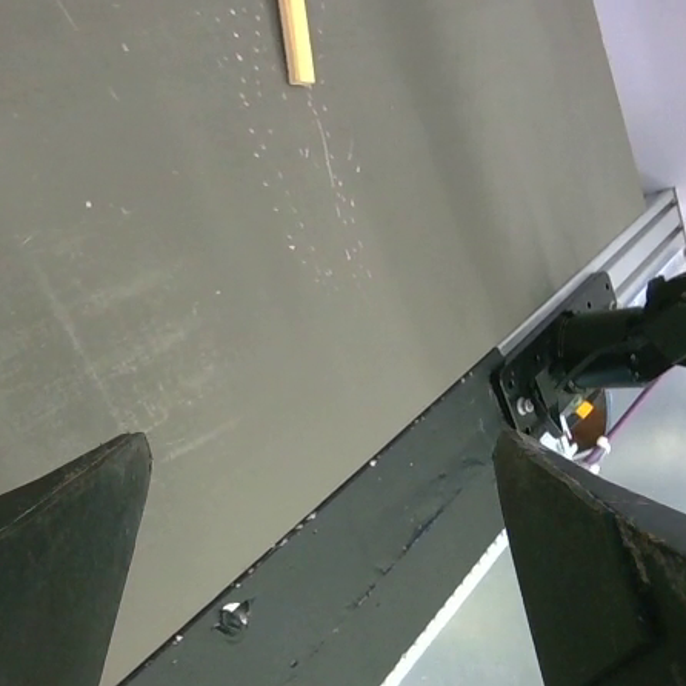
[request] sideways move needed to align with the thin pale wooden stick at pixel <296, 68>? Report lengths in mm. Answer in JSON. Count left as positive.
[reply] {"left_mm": 14}
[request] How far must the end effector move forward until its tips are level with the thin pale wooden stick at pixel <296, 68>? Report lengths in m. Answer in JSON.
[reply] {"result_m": 0.256}
